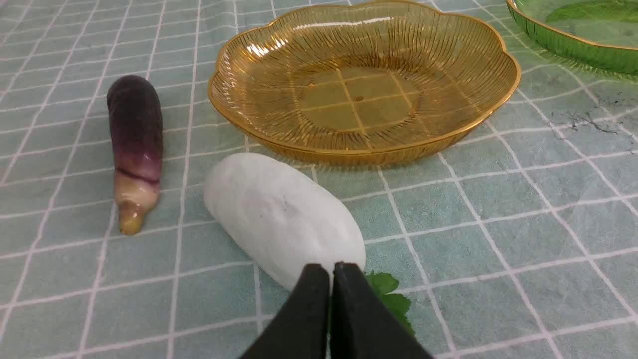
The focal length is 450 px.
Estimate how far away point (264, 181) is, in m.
0.25
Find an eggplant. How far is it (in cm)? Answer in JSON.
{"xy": [135, 145], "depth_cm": 32.1}
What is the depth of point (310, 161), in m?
0.33
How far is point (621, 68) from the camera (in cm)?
37.7
